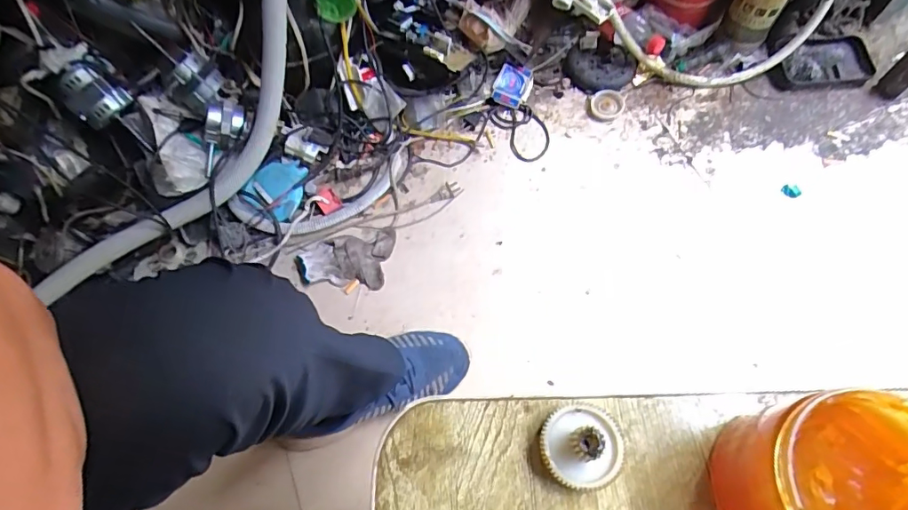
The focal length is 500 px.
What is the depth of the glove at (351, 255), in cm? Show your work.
Edge pixels: (294, 262), (395, 243)
Physical span ≈ 17.0 cm
Span in the image = √((395 - 294)² + (262 - 243)²) = 103 px
Depth = focal length × physical span / span in the image = 500 × 17.0 / 103 = 82.5 cm
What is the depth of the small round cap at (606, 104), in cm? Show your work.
Edge pixels: (586, 105), (625, 105)
Physical span ≈ 7.3 cm
Span in the image = 625 - 586 = 39 px
Depth = focal length × physical span / span in the image = 500 × 7.3 / 39 = 93.6 cm
